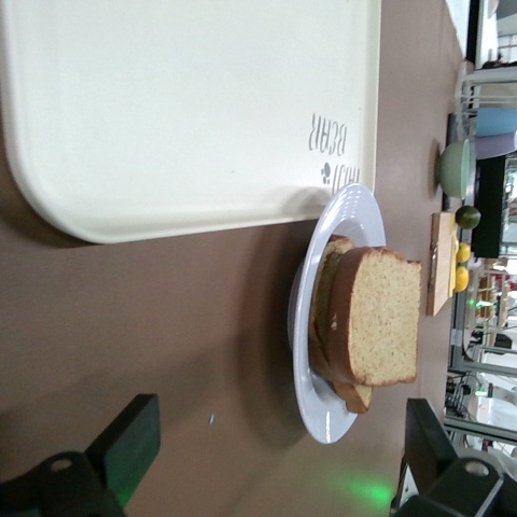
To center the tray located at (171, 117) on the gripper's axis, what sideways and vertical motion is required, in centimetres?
Left 5.6 centimetres and up 12.8 centimetres

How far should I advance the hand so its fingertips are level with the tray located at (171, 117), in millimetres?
About 46 millimetres

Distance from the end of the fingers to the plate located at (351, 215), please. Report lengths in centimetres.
About 22.7 centimetres

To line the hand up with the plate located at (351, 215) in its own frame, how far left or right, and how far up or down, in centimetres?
Right 4.6 centimetres and up 8.5 centimetres

